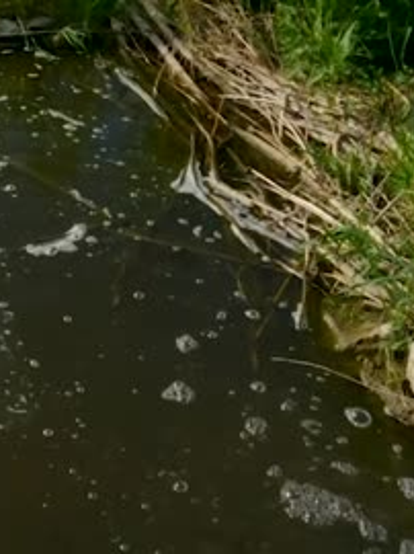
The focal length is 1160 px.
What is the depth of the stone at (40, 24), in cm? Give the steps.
Edges: (25, 26), (56, 22)
Real size ≈ 13.3 cm
Apparent size = √((56 − 25)² + (26 − 22)²) = 31 px
Depth = focal length × real size ÷ apparent size = 1160 × 13.3 ÷ 31 = 497.7 cm
